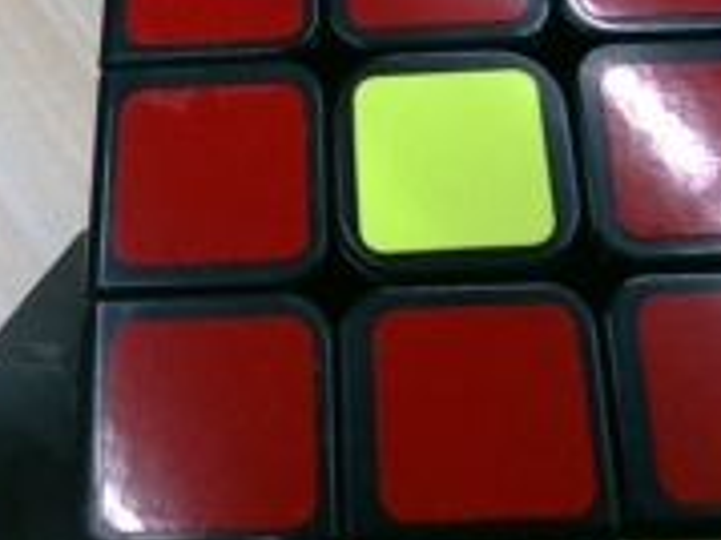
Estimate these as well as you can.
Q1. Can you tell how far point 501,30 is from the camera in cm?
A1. 6.0 cm

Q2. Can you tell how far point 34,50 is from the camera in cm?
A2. 17.3 cm

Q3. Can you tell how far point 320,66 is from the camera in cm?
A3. 6.3 cm

